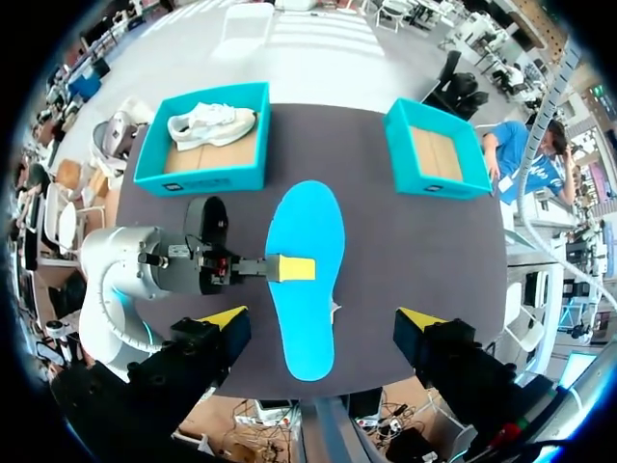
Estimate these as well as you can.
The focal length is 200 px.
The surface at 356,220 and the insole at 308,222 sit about 365 mm from each other.
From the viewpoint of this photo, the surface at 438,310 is 588 mm away.
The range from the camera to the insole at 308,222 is 232 mm.
